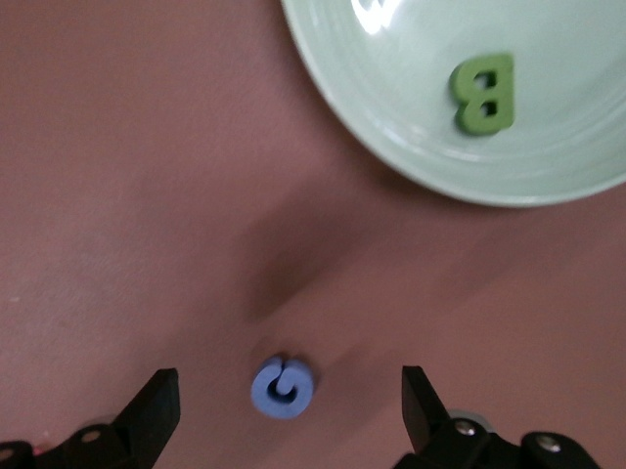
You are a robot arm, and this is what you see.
Q1. Camera view: the pale green plate at (381, 58) left or right of the gripper?
A1. I'd say right.

Q2. Vertically, in the tool's frame, how far is it from the tool tip's line to the pale green plate at (381, 58)?
A2. The pale green plate at (381, 58) is 134 millimetres up.

Q3. How far does the hand have to reach forward to get level with the pale green plate at (381, 58)?
A3. That'd be 8 millimetres.

